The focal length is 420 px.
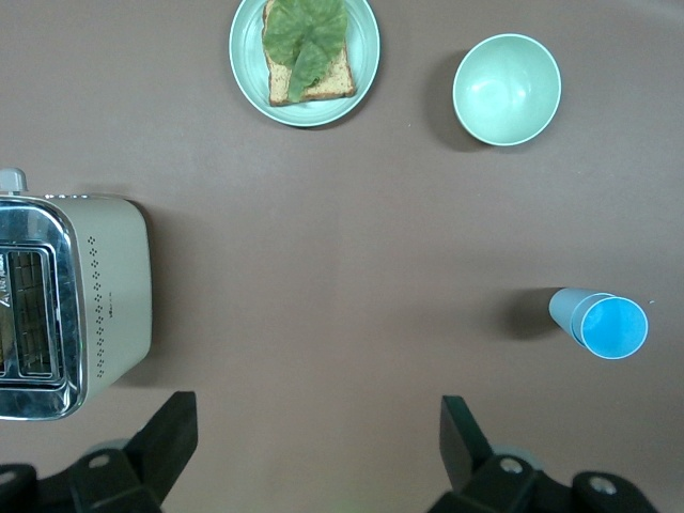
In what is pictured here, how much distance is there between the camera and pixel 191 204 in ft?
1.970

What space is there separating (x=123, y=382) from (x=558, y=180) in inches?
28.30

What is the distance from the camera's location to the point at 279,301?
619mm

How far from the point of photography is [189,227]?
0.605 meters

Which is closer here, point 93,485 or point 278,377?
point 93,485

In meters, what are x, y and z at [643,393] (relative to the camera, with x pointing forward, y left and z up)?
(0.628, -0.457, -0.203)

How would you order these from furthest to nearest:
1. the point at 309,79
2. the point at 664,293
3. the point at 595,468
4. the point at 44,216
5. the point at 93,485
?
the point at 595,468 > the point at 664,293 > the point at 309,79 > the point at 44,216 > the point at 93,485

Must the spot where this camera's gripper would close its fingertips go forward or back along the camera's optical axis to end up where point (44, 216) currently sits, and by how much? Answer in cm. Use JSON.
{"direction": "forward", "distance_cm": 26.4}

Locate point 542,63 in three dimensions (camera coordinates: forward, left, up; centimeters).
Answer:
(52.2, -25.1, 25.1)

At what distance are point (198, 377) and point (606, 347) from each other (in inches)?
22.57

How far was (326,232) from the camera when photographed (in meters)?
0.602

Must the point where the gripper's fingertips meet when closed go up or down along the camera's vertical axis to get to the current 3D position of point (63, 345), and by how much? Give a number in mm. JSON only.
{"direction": "down", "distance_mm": 30}

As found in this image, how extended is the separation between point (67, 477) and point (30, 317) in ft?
1.504

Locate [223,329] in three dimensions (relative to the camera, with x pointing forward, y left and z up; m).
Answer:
(0.627, 0.184, -0.104)

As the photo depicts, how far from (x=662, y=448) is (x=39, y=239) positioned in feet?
2.946

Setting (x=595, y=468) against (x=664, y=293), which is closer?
(x=664, y=293)

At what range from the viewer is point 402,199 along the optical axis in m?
0.593

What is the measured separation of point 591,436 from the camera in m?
0.640

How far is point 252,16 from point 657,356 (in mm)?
763

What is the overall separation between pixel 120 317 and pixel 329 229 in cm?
29.9

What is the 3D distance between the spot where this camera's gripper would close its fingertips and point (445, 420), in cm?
5.0

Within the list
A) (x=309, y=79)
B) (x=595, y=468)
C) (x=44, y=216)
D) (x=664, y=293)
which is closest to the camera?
(x=44, y=216)

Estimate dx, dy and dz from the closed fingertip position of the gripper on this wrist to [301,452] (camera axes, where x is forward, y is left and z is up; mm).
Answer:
(490, 59, -242)

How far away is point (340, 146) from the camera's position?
1.916ft

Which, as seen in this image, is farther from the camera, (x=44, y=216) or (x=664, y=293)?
(x=664, y=293)

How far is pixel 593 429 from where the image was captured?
0.638 meters

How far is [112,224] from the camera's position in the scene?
0.512 meters
